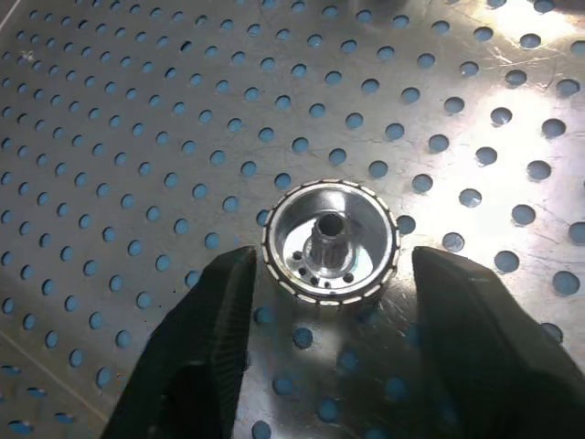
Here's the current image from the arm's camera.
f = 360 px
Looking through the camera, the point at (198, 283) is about 9 centimetres away.
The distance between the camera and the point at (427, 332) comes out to 10 centimetres.
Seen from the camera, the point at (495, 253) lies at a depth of 10 centimetres.
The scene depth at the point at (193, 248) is 13 centimetres.
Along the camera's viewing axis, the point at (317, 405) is 10 centimetres out.
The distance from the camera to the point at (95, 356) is 13 centimetres.
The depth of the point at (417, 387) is 10 centimetres.
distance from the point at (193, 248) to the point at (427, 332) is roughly 8 centimetres
